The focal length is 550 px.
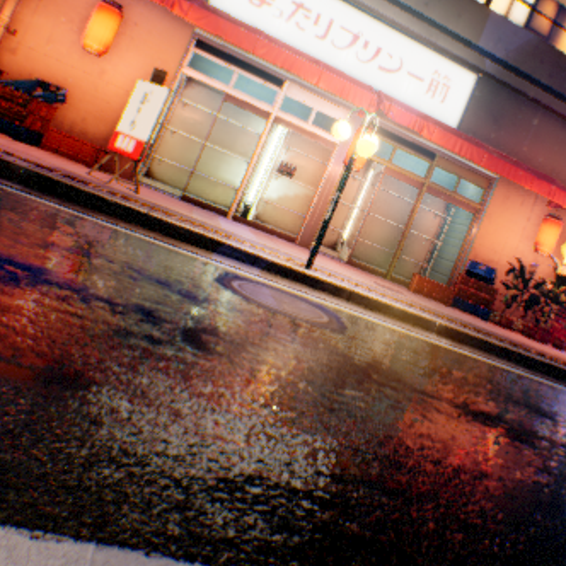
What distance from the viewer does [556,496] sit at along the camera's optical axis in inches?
117

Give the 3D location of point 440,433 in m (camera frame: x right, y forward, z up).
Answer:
(0.96, 3.31, -0.89)

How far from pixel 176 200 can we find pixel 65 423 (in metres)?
9.21

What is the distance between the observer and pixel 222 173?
13.1 meters

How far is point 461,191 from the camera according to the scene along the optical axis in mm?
13813

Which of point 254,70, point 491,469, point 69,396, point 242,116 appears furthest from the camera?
point 242,116

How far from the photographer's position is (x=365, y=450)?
2.64 m

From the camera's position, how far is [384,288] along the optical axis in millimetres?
9550

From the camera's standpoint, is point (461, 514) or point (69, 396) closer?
point (69, 396)

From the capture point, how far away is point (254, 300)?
517 cm

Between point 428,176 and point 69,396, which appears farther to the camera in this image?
point 428,176

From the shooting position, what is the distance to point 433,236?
1422 cm

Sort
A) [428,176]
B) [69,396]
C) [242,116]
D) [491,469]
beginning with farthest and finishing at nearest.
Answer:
[242,116], [428,176], [491,469], [69,396]

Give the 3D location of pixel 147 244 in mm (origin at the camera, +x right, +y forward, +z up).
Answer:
(-1352, 5938, 435)

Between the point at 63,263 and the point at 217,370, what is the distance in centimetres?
158

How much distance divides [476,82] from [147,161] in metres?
7.89

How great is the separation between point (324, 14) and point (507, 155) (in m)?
5.26

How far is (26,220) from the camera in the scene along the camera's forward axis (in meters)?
4.82

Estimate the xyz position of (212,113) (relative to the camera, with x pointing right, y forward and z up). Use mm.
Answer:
(-1551, 12315, 3864)

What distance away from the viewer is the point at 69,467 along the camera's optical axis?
174cm

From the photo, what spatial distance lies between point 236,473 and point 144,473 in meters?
0.33

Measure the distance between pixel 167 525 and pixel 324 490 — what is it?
68cm

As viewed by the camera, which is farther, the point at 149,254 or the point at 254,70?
the point at 254,70
